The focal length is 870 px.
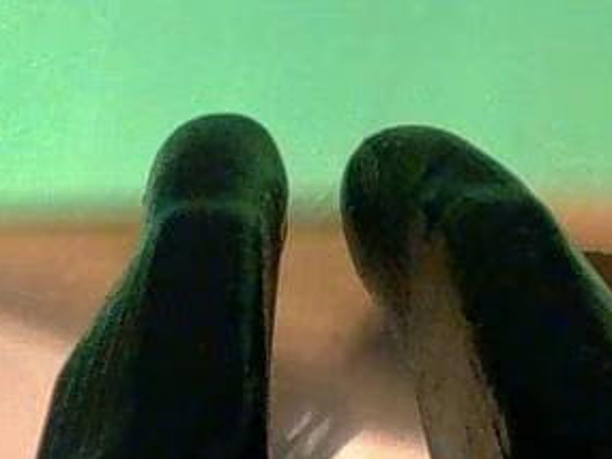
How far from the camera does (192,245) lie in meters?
0.074

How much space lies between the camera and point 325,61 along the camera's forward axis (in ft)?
0.677

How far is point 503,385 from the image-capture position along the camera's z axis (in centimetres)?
6.5

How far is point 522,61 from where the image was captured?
0.613 feet

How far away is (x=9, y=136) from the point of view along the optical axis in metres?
0.243

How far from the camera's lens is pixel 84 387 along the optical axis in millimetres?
65

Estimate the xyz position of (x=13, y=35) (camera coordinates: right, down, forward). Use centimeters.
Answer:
(-8.8, -5.8, 25.3)

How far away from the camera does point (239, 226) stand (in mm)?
78

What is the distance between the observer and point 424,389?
0.086 metres

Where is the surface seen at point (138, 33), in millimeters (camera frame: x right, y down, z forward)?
(-46, -54, 235)

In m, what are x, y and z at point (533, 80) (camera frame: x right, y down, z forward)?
(0.048, -0.032, 0.185)

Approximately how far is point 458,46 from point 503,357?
138 millimetres

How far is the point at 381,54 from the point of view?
7.88 inches
